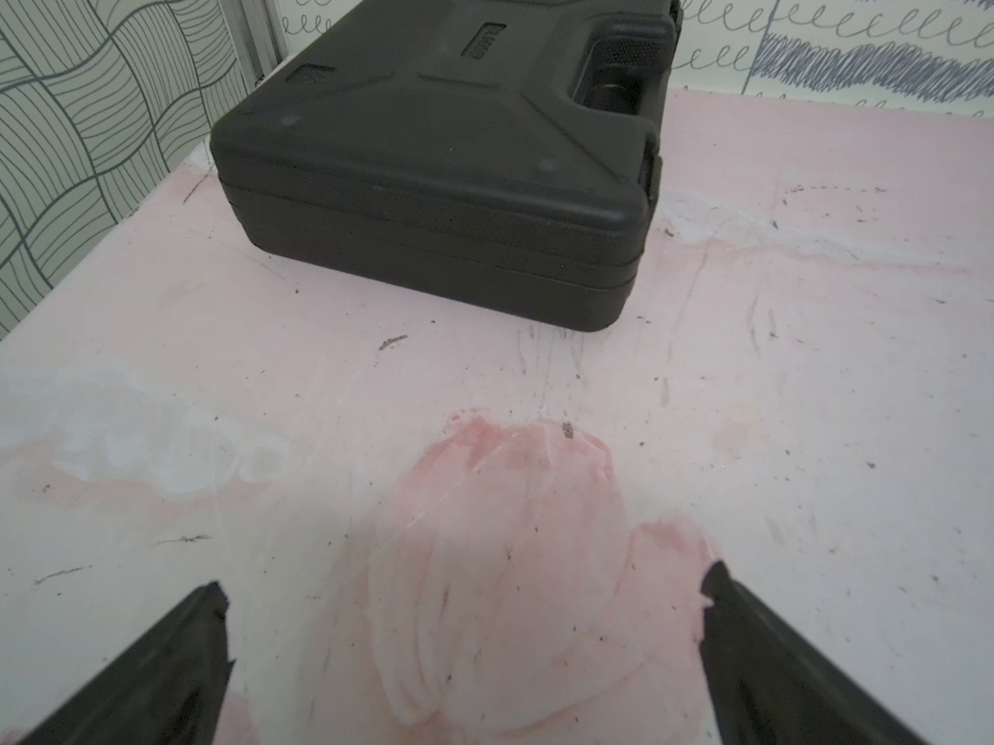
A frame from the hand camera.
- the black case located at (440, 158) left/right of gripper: Left
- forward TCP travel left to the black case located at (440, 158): 5.2 inches
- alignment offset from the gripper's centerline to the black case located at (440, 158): Left 0.4 inches / up 2.4 inches
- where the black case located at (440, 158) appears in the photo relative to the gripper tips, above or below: Above
